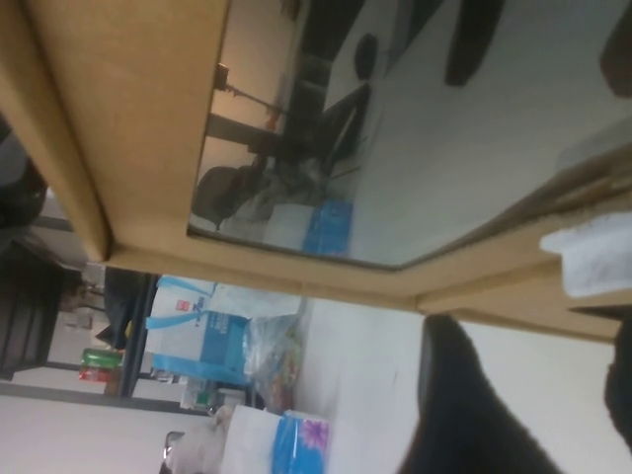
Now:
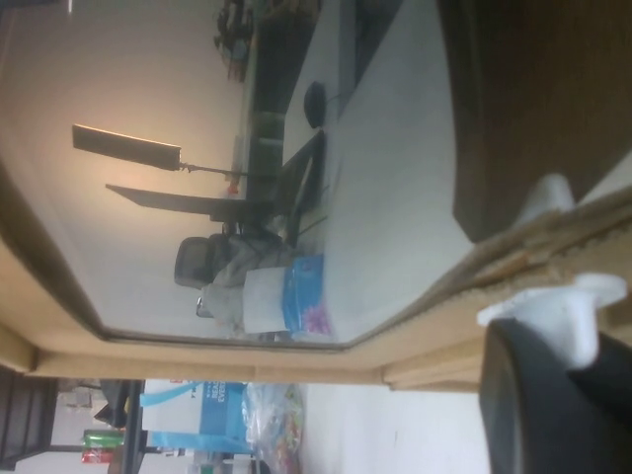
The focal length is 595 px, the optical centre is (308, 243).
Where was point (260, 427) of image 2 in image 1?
[259, 360]
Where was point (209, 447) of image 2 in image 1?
[207, 375]
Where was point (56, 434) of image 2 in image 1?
[53, 352]
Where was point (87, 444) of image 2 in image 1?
[85, 362]
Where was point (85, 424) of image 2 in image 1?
[83, 344]
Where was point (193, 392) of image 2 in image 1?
[197, 321]
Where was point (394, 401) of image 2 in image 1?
[397, 345]
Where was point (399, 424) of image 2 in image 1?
[399, 366]
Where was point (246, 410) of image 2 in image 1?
[246, 344]
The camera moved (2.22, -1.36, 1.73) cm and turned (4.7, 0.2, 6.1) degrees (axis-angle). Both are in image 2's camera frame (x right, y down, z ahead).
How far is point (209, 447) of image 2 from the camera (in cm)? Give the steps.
Match in image 1: (207, 375)
Lens distortion: small
Corrected for the turn = (207, 375) rotated by (-4.7, -0.2, -6.1) degrees = (220, 438)
Disparity in x = 220 - 209 = 11 px
Pixels from centre = 220 - 308 = -88 px
Depth = (focal length * move right - pixels from centre * move ahead) / disparity = (595 * 2.22 - (-88) * 1.73) / 11 = (1320.9 - (-152.24)) / 11 = 1473.14 / 11 = 133.9 cm
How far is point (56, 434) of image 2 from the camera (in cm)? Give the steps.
Match in image 1: (53, 352)
Lens distortion: small
Corrected for the turn = (53, 352) rotated by (-4.7, -0.2, -6.1) degrees = (61, 431)
Disparity in x = 61 - 56 = 5 px, too small to triangulate
Estimated depth ~ 294.2 cm
